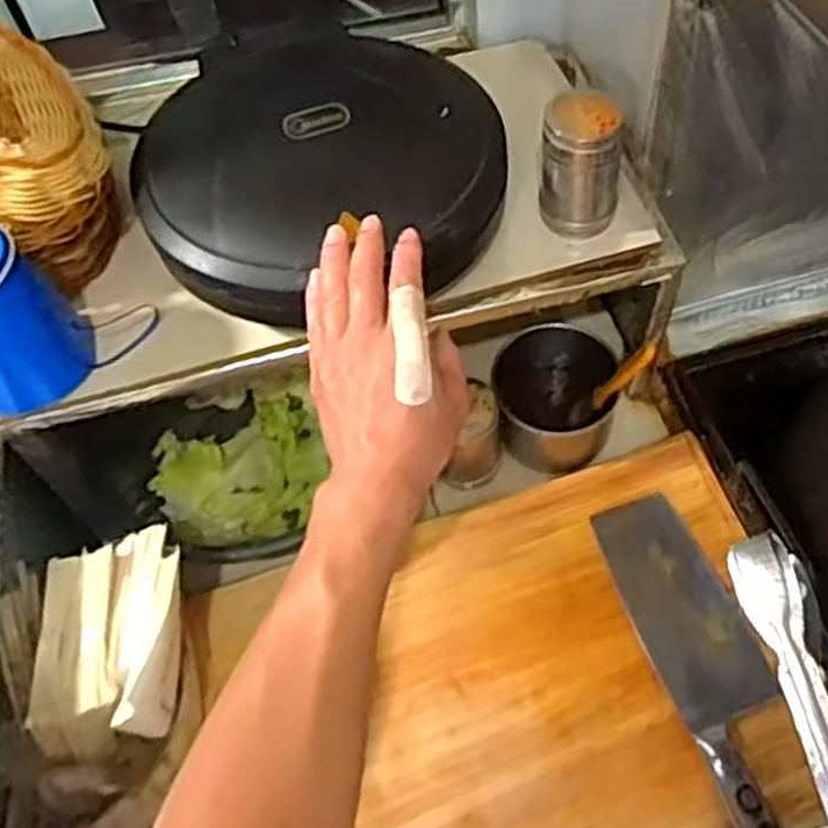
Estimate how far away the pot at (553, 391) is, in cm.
90.0
